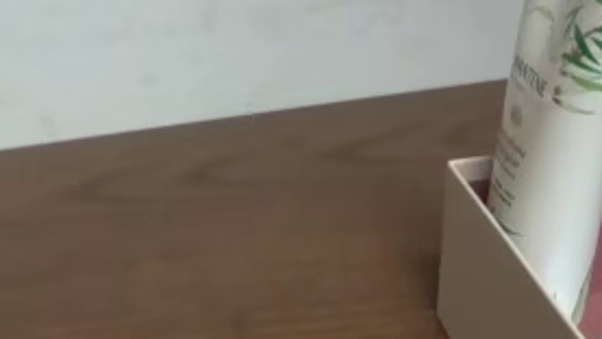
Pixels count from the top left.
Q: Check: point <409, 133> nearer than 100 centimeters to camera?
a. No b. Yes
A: b
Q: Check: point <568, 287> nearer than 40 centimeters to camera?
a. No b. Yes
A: b
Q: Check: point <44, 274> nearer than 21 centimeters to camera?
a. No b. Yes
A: a
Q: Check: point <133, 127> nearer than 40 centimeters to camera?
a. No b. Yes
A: a
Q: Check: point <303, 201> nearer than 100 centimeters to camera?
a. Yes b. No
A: a
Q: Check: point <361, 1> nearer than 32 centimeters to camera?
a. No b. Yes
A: a
